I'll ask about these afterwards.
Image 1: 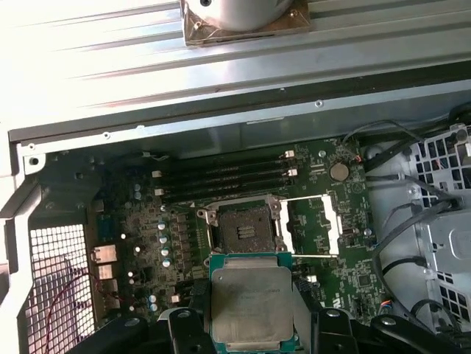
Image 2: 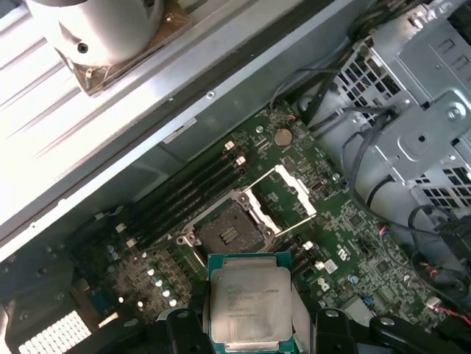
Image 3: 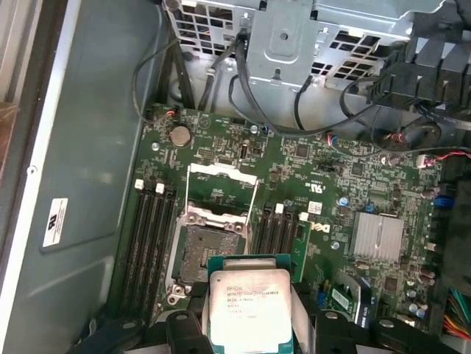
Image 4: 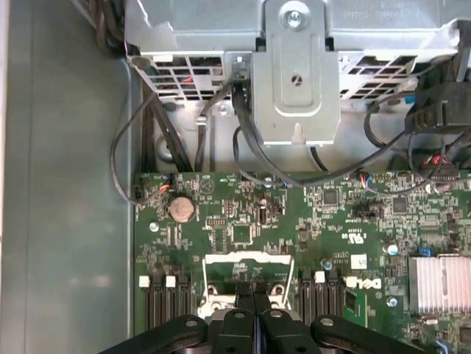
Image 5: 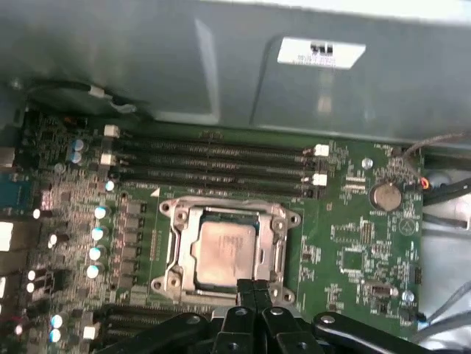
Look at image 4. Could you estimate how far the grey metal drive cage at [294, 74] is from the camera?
Somewhere near 16.3 centimetres.
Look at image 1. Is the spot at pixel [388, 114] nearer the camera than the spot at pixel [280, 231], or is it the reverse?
The spot at pixel [388, 114] is closest.
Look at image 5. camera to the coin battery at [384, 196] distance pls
21.1 centimetres or so.
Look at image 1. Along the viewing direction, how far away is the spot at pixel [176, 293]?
It's roughly 31.1 centimetres from the lens.
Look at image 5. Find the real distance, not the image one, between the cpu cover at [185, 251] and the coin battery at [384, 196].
roughly 14.8 centimetres
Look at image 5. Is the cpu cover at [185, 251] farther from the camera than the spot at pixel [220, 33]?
Yes.
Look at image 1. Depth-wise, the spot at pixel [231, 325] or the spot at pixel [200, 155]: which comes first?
The spot at pixel [231, 325] is closest.
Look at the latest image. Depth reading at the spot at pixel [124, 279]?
Maybe 20.2 centimetres.
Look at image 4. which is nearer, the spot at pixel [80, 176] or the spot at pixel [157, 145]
The spot at pixel [80, 176] is in front.
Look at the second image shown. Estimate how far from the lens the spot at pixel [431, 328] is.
The spot at pixel [431, 328] sits about 31.5 centimetres away.
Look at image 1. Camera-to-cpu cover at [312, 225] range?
Somewhere near 32.7 centimetres.
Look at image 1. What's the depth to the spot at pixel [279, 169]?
Maybe 32.8 centimetres.
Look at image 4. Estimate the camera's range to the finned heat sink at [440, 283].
22.8 centimetres from the camera.
